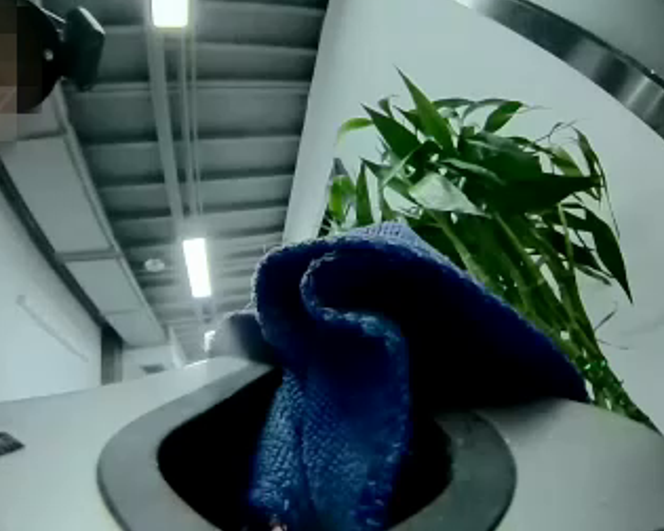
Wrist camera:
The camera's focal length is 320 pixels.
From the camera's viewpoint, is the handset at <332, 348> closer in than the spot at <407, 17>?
I can't see the handset here.
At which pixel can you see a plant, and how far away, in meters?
<485, 182>, 0.5 meters
